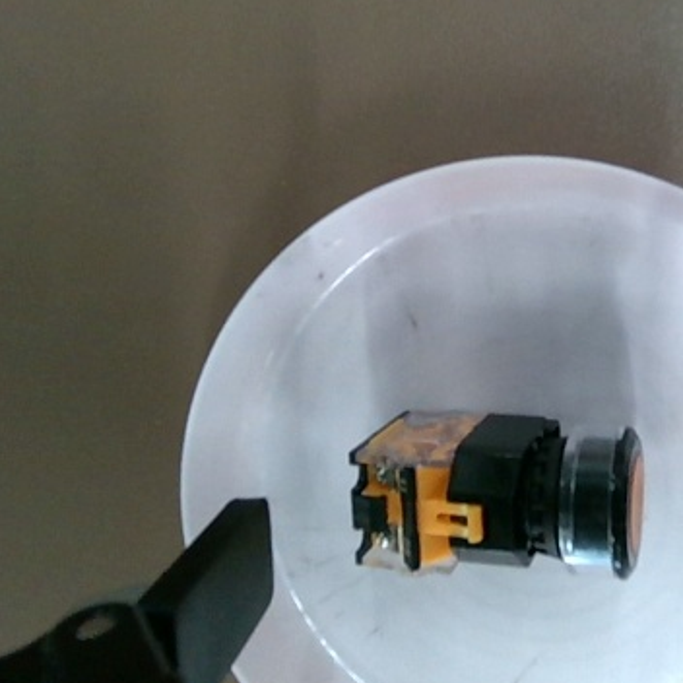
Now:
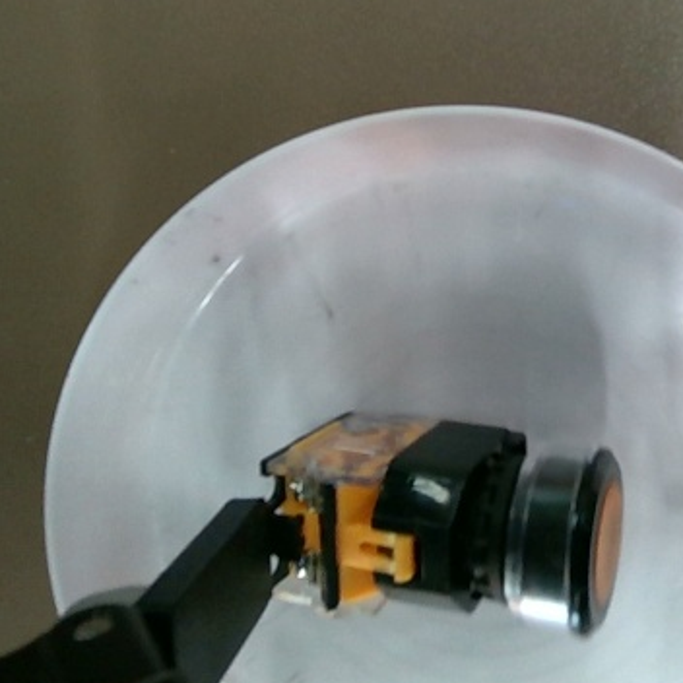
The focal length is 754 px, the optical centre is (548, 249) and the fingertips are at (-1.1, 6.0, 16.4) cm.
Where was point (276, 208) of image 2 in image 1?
[371, 237]
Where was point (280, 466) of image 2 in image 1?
[364, 456]
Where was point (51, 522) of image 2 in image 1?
[187, 494]
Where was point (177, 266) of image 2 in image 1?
[290, 282]
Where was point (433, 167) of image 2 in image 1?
[497, 206]
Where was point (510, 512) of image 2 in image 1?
[560, 482]
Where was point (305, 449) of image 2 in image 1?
[381, 441]
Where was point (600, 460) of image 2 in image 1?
[627, 438]
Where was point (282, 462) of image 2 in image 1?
[366, 452]
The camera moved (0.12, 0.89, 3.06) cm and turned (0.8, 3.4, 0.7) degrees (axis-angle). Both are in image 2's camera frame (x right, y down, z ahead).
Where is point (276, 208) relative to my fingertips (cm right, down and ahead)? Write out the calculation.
Match in image 1: (371, 237)
Lens distortion: small
With the camera's turn undone = (371, 237) rotated by (-0.8, -3.4, -0.7) degrees = (323, 250)
Shift in x = 323 - 276 = 47 px
Pixels from centre = 323 - 548 = -225 px
Depth = (focal length * move right - pixels from centre * move ahead) / shift = (754 * 0.12 - (-225) * 3.06) / 47 = (90.48 - (-688.5)) / 47 = 778.98 / 47 = 16.6 cm
Right of the camera = (x - centre x) * depth / focal length = (276 - 548) * 16.6 / 754 = -6.0 cm
Down from the camera = (y - centre y) * depth / focal length = (208 - 249) * 16.6 / 754 = -0.9 cm
Offset = (right, down, depth) - fingertips = (-6.0, -0.9, 16.6) - (-1.1, 6.0, 16.4) = (-4.9, -6.9, 0.2) cm
Is that point where the fingertips would close? no
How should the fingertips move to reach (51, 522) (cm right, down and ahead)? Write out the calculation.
Match in image 1: (187, 494)
Lens distortion: small
With the camera's turn undone = (187, 494) rotated by (-0.8, -3.4, -0.7) degrees = (132, 518)
Shift in x = 132 - 51 = 81 px
Pixels from centre = 132 - 548 = -416 px
Depth = (focal length * move right - pixels from centre * move ahead) / shift = (754 * 0.12 - (-416) * 3.06) / 81 = (90.48 - (-1272.96)) / 81 = 1363.44 / 81 = 16.8 cm
Right of the camera ≈ -11.2 cm
Down from the camera ≈ 6.2 cm
Offset = (right, down, depth) - fingertips = (-11.2, 6.2, 16.8) - (-1.1, 6.0, 16.4) = (-10.1, 0.2, 0.4) cm
Is that point where the fingertips would close? no
